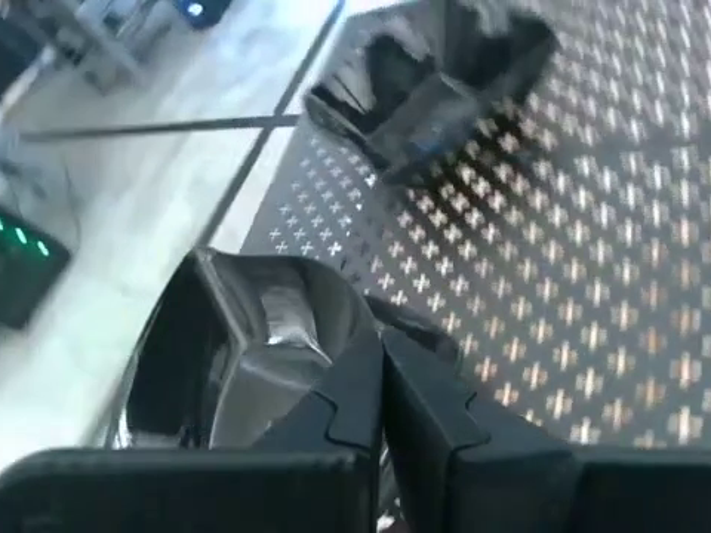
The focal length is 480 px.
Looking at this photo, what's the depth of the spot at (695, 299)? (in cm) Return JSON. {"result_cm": 14.7}
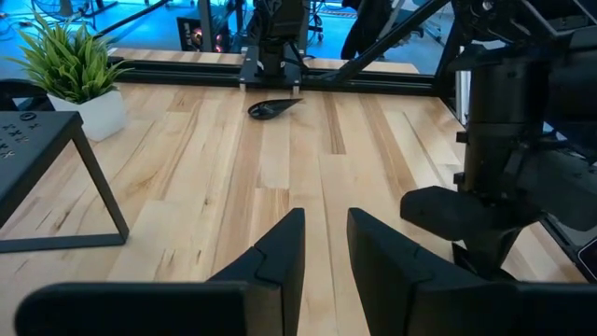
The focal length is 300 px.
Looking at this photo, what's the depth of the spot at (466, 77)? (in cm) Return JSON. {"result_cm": 56.6}
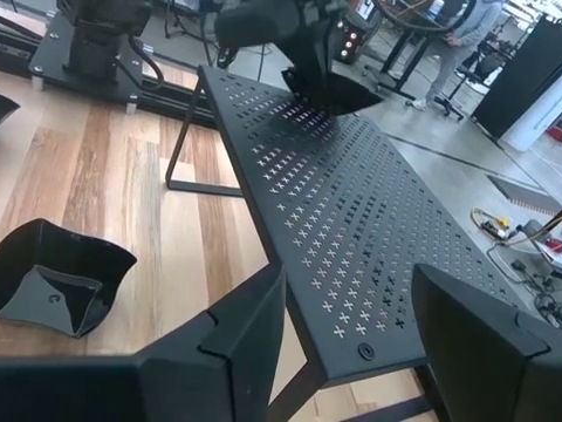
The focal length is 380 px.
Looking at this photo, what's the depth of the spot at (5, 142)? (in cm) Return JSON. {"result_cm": 41.4}
